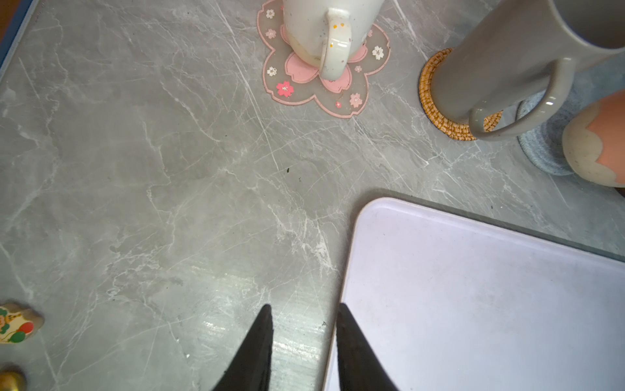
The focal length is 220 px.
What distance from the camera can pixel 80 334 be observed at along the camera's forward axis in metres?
0.197

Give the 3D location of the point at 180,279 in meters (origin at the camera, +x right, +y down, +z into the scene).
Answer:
(-0.119, 0.078, 0.210)

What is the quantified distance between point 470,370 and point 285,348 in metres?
0.193

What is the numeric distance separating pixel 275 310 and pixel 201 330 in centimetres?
7.1

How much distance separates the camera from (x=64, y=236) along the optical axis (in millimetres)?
204

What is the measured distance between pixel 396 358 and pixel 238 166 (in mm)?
242

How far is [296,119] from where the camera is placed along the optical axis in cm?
23.9

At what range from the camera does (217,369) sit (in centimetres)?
20.5

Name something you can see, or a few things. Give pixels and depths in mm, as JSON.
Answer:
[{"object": "table", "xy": [135, 169], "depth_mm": 217}, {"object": "blue-grey coaster", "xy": [541, 145], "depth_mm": 262}]

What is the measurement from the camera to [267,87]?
239 mm

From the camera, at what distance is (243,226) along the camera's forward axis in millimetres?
221

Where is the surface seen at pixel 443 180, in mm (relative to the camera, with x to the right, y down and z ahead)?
(159, -12, 250)

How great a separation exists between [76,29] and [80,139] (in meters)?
0.110

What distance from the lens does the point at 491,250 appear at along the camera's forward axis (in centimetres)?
24.3

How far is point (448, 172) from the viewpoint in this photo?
0.252m

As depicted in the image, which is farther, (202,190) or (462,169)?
(462,169)

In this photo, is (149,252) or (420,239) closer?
(149,252)

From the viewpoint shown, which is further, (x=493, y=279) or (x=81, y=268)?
(x=493, y=279)
